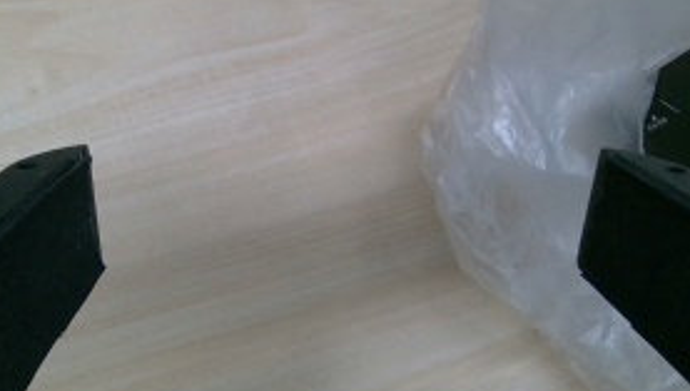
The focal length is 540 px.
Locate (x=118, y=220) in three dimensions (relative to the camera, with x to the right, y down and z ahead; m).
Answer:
(-0.074, 0.008, 0.171)

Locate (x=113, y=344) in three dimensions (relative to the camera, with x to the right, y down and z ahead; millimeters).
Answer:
(-71, 46, 163)

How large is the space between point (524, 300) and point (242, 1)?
0.471ft

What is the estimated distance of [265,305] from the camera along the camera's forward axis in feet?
0.573

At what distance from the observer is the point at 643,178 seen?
89 mm

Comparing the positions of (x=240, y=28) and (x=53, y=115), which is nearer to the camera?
(x=53, y=115)

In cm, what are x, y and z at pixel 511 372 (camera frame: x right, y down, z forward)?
(5.4, 5.8, 18.6)

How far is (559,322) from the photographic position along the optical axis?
183mm

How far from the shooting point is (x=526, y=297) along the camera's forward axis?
18.1 centimetres

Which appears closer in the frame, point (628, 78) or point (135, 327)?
point (135, 327)

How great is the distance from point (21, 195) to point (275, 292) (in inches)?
4.31

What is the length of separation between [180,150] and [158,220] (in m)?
0.025

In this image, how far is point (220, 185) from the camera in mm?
180

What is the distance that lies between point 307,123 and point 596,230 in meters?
0.112

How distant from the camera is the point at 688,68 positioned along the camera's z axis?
0.580ft

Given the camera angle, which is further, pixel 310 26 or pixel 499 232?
pixel 310 26

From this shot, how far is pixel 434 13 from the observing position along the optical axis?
0.211 meters

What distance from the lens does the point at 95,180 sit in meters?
0.172

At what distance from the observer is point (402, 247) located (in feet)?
0.616

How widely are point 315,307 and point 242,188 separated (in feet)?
0.152

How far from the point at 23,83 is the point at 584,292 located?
0.199 meters
